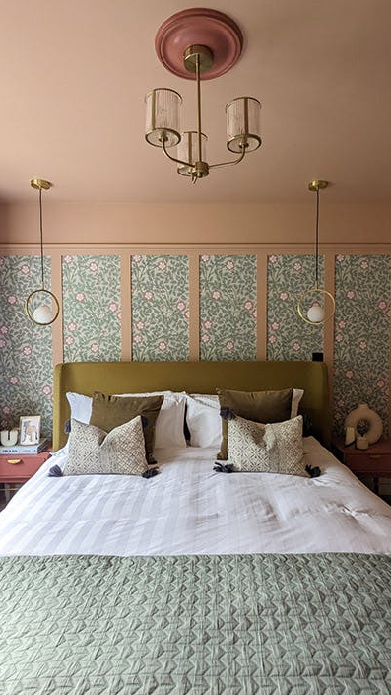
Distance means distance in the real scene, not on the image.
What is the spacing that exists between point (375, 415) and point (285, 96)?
2298 millimetres

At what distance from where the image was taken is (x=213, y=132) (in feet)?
6.34

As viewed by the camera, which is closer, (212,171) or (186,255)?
(212,171)

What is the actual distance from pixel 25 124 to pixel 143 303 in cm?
145

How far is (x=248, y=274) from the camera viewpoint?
3.07 metres

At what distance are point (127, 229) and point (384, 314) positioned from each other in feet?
6.90

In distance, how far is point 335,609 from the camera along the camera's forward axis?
1.15 m

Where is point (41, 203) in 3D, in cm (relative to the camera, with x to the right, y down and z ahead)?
(-117, -109, 301)

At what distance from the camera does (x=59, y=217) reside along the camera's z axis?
9.91 feet

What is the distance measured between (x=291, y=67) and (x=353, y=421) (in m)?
2.37

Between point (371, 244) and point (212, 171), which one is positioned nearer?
point (212, 171)

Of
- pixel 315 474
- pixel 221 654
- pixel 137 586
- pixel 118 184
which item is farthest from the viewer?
pixel 118 184

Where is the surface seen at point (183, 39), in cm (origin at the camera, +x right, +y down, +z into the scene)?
(-4, -100, 128)

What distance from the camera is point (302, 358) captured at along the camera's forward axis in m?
3.11

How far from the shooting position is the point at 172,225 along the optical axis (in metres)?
3.05

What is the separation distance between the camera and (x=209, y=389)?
2.98 metres

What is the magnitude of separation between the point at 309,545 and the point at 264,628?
0.49m

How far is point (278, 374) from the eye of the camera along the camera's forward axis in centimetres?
298

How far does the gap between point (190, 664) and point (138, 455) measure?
1.34 meters

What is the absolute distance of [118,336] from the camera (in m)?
3.08

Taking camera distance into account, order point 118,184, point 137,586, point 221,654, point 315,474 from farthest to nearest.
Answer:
point 118,184
point 315,474
point 137,586
point 221,654

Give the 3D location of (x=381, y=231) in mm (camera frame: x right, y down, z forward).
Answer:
(1434, -896, 3054)
